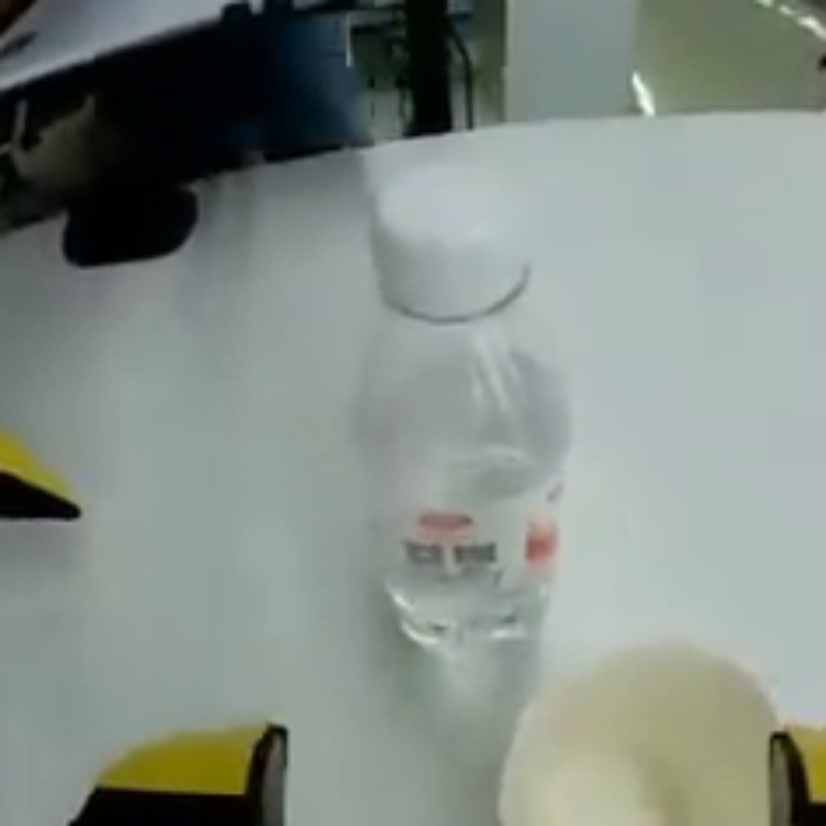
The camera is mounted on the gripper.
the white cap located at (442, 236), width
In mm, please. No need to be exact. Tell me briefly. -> Approximately 29 millimetres.
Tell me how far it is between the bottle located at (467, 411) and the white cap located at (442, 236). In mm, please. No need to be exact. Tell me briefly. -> Around 42 millimetres.
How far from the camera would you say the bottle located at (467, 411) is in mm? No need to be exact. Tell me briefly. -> I'd estimate 163 millimetres.
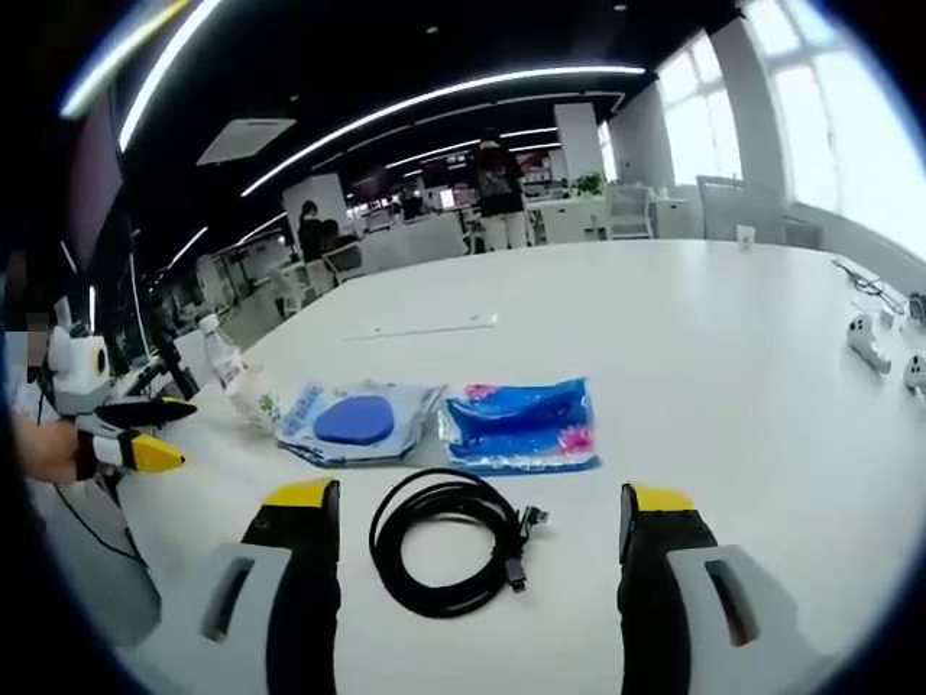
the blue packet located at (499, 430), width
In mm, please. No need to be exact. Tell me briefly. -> Approximately 135 millimetres.
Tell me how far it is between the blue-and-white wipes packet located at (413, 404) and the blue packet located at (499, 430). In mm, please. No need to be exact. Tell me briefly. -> Around 110 millimetres.
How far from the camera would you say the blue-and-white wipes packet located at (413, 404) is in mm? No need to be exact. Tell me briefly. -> I'd estimate 326 millimetres.
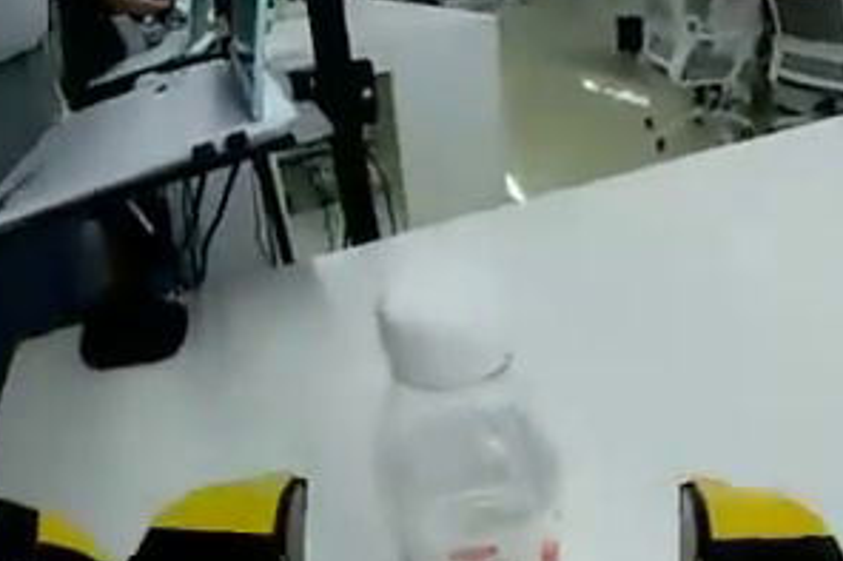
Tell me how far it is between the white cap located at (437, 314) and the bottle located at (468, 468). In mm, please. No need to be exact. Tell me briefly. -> Around 44 millimetres.
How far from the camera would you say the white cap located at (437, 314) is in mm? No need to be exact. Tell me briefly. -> I'd estimate 136 millimetres.
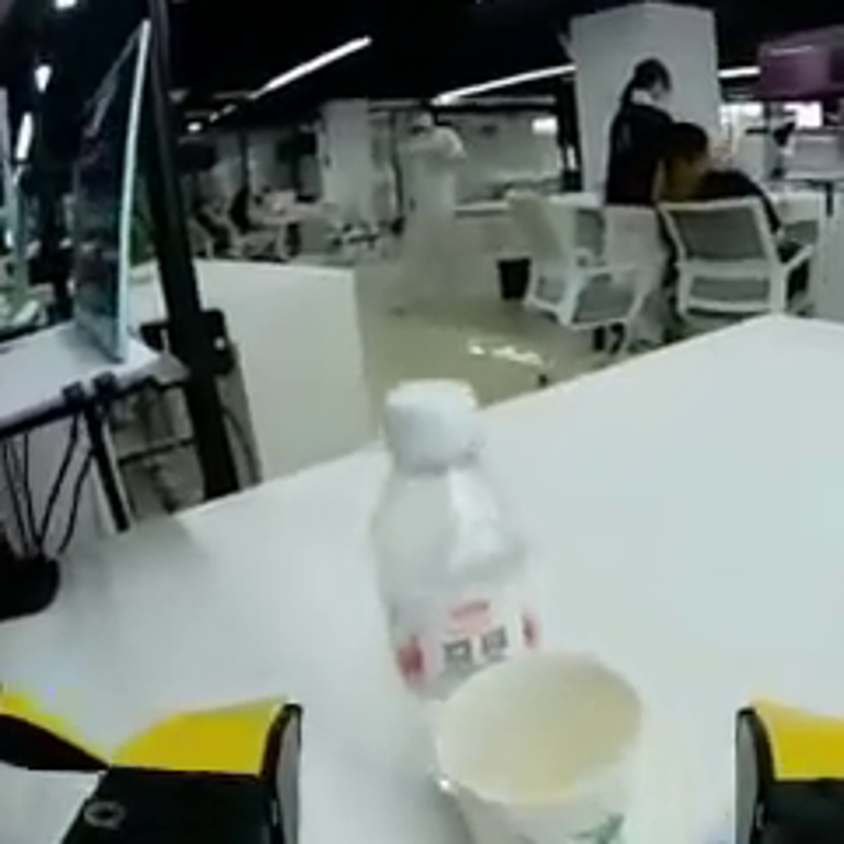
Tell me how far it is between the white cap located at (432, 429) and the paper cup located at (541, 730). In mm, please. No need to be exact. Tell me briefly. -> Around 110 millimetres.
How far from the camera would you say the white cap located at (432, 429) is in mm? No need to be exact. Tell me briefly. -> I'd estimate 248 millimetres.
